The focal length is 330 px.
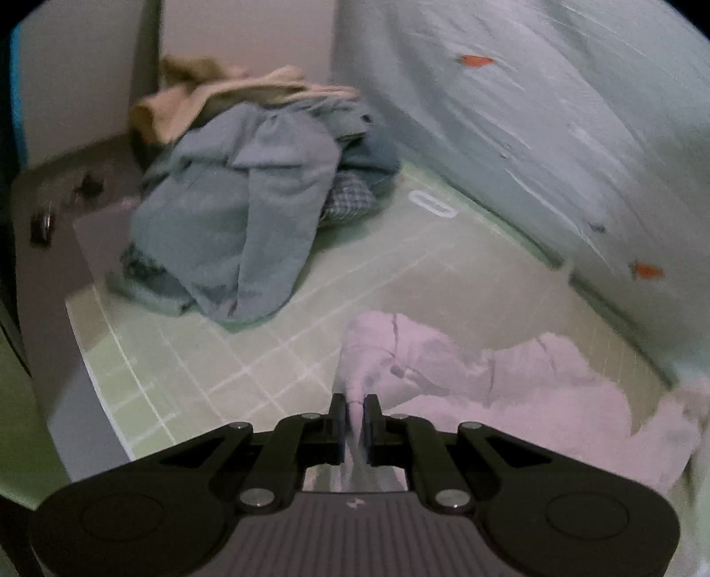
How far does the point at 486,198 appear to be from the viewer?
573 millimetres

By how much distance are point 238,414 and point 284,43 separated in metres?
0.69

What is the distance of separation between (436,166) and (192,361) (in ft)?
1.88

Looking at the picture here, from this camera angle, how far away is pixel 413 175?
63.9cm

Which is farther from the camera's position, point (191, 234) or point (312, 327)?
point (312, 327)

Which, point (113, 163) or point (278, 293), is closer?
point (278, 293)

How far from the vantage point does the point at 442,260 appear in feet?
1.57

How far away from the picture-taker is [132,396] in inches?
9.75

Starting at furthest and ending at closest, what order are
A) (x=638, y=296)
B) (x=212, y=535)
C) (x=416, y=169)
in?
1. (x=416, y=169)
2. (x=638, y=296)
3. (x=212, y=535)

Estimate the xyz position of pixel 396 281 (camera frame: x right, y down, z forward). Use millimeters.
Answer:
(55, -53, 426)

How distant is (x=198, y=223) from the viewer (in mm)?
287

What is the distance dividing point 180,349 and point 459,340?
1.013ft

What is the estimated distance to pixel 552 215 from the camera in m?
0.49

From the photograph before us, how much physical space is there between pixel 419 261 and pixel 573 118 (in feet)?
1.24

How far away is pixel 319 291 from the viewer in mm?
383

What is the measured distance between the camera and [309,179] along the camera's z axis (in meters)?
0.34

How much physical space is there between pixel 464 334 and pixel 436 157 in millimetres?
399

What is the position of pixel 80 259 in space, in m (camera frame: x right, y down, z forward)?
(-0.366, -0.084, 0.327)

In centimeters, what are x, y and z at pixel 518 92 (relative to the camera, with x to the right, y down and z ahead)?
(28.2, -39.3, 41.7)

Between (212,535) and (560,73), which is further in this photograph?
(560,73)

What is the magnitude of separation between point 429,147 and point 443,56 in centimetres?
19.6

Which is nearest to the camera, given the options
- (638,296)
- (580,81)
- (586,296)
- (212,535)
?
(212,535)

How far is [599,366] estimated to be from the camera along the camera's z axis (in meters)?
0.42
